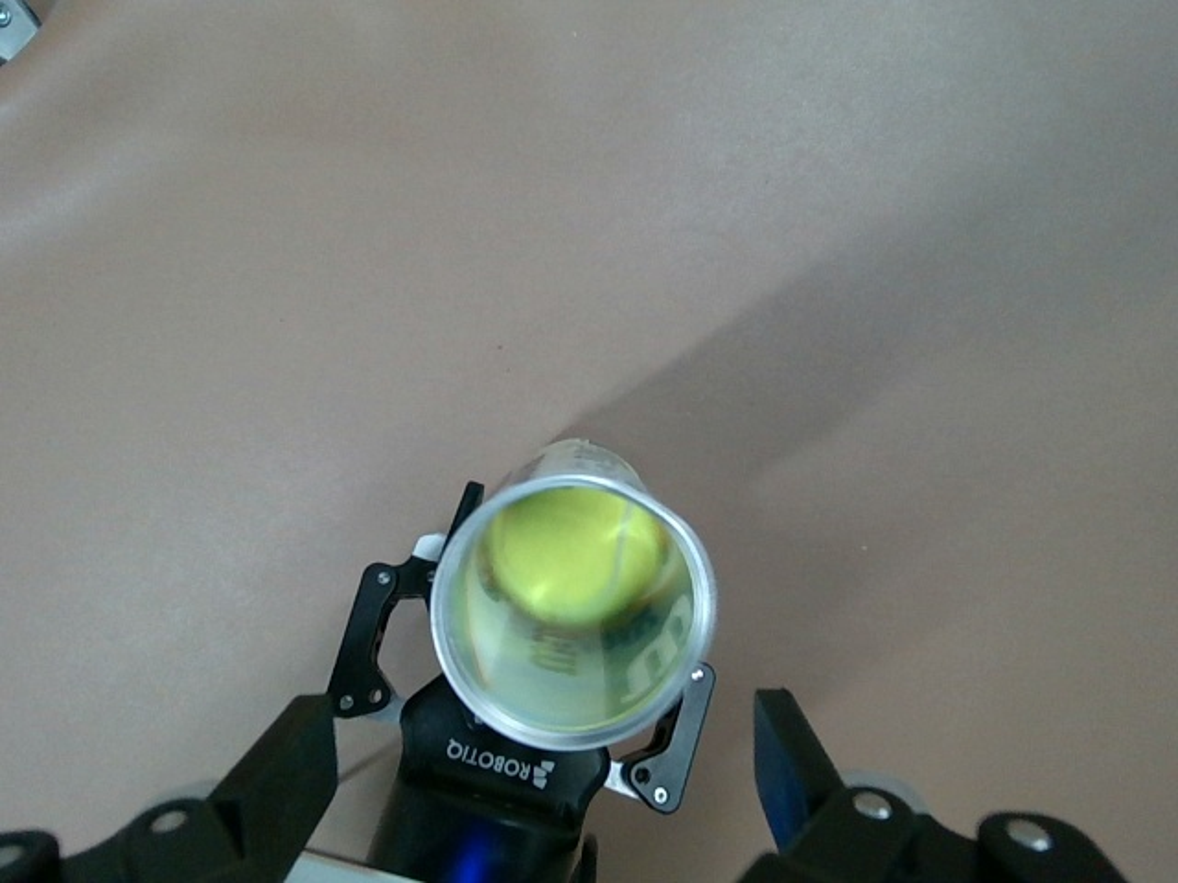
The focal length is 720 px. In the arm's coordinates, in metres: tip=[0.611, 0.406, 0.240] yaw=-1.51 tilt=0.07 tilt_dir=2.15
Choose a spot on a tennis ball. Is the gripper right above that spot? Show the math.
Tennis ball: pixel (575, 552)
Spot straight below the gripper: (567, 610)
Gap right in the image ≈ 0.003 m
Gap up in the image ≈ 0.018 m
Image right, in the arm's axes = (cos(yaw), sin(yaw)) = (cos(-1.51), sin(-1.51)) = (0.061, -0.998)
Image up, in the arm's axes = (-sin(yaw), cos(yaw)) = (0.998, 0.061)
Move = gap right × image right + gap up × image up = 0.003 × (0.061, -0.998) + 0.018 × (0.998, 0.061) = (0.018, -0.002) m
New position = tip + move = (0.611, 0.406) + (0.018, -0.002) = (0.629, 0.404) m
Length of the move = √(0.018² + (-0.002)²) = 0.018 m
Lined up (within 0.02 m)? 0.018 < 0.02, so yes
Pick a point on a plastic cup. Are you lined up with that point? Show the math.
Plastic cup: pixel (575, 598)
Spot straight below the gripper: (567, 610)
Gap right in the image ≈ 0.002 m
Gap up in the image ≈ 0.004 m
Image right, in the arm's axes = (cos(yaw), sin(yaw)) = (cos(-1.51), sin(-1.51)) = (0.061, -0.998)
Image up, in the arm's axes = (-sin(yaw), cos(yaw)) = (0.998, 0.061)
Move = gap right × image right + gap up × image up = 0.002 × (0.061, -0.998) + 0.004 × (0.998, 0.061) = (0.004, -0.002) m
New position = tip + move = (0.611, 0.406) + (0.004, -0.002) = (0.615, 0.404) m
Length of the move = √(0.004² + (-0.002)²) = 0.004 m
Lined up (within 0.02 m)? 0.004 < 0.02, so yes
